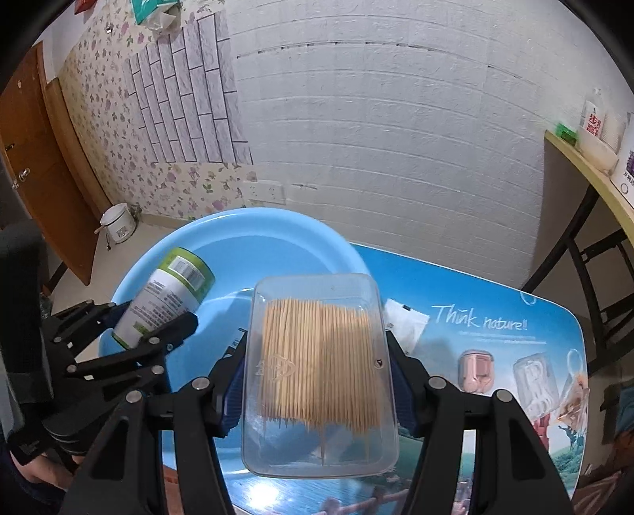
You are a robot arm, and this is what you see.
Looking through the camera, the glossy blue printed cover at (495, 317) is about 25.5cm away.
Seen from the camera, the white painted brick wall at (396, 131) lies at a depth of 55.1cm.
distance from pixel (217, 202) to the white painted brick wall at (396, 131) is roughly 83.3cm
The distance from the glossy blue printed cover at (495, 317) to the small white sachet at (406, 325) is 14.0cm.
The small white sachet at (406, 325) is at a depth of 24.9cm.
Of pixel (342, 377) and pixel (262, 189), the more distant from the viewpoint is pixel (262, 189).
